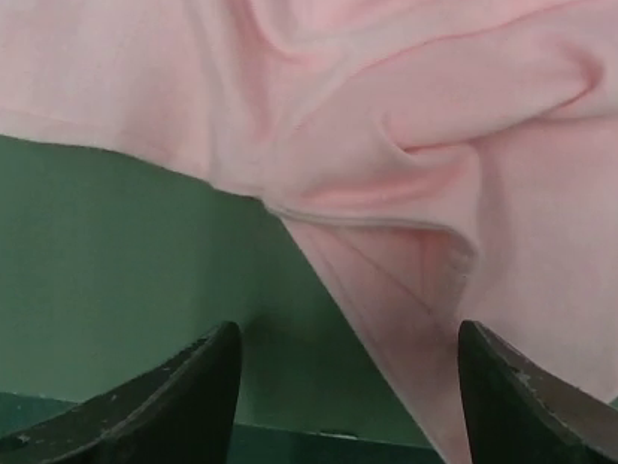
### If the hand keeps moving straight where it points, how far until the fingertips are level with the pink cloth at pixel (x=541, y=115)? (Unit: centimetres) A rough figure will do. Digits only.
4

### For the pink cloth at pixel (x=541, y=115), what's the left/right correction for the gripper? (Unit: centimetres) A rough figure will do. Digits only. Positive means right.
5

